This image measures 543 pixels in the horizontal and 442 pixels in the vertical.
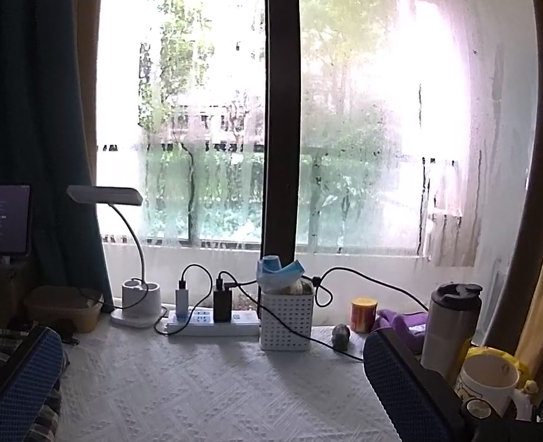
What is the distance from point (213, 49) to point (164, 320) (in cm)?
60.7

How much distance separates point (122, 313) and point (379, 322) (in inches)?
21.60

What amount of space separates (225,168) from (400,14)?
1.779ft

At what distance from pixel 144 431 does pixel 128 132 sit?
0.617 m

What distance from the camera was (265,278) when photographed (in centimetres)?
64.9

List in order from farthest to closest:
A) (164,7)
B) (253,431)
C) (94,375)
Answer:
(164,7) > (94,375) > (253,431)

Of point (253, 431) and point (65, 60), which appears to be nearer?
point (253, 431)

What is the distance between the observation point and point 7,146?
648mm

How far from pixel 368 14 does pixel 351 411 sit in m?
0.764

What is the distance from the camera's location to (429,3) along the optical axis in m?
0.684

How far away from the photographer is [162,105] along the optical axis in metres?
0.747

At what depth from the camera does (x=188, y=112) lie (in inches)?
29.68

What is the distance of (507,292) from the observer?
2.346 ft

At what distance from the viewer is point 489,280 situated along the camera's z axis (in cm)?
81.0

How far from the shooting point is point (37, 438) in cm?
30.8

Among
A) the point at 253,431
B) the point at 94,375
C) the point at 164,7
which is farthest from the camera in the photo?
the point at 164,7

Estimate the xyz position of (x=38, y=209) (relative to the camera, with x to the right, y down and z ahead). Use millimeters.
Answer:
(-500, -28, 668)

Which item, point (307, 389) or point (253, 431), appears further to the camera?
point (307, 389)

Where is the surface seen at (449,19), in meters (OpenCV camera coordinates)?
(0.444, -0.469, 0.690)

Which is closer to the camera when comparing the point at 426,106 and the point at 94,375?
the point at 94,375

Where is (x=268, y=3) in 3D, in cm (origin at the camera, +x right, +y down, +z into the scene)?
(1.0, -46.2, 67.8)

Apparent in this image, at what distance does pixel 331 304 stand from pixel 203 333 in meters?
0.296

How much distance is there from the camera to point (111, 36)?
0.706 meters
